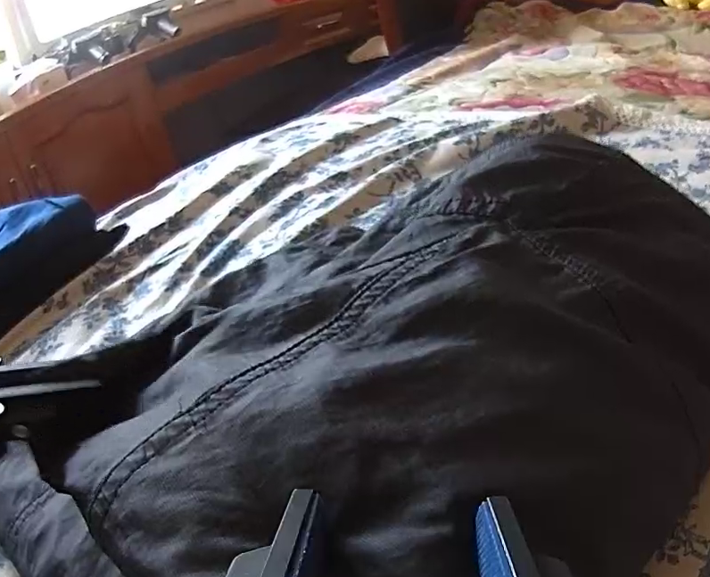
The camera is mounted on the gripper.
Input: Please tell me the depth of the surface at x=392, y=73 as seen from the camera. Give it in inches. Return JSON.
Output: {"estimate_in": 45.7}
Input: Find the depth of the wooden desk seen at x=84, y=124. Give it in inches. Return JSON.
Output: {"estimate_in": 44.1}
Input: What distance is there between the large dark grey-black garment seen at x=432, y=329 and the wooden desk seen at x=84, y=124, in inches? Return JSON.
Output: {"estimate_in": 48.1}
